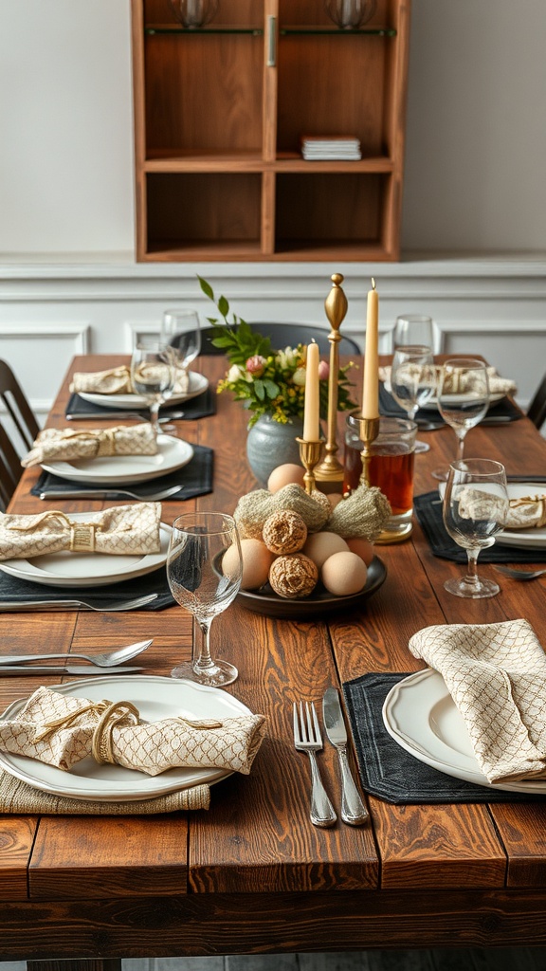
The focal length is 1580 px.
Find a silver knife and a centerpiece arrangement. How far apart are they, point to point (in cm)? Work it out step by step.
Silver knife: at (340, 742), depth ≈ 179.0 cm
Centerpiece arrangement: at (268, 388), depth ≈ 240.9 cm
Difference across the image ≈ 44.9 cm
Depth difference = 240.9 - 179.0 = 61.9 cm
Straight-line distance = √(difference across the image² + depth difference²) = √(44.9² + 61.9²) = 76.5 cm
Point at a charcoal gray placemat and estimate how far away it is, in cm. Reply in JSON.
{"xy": [399, 762], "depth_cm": 176.4}
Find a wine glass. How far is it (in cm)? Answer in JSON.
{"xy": [204, 584], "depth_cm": 185.2}
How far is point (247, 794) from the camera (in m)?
1.724
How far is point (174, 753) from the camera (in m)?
1.710
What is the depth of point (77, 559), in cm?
225.5
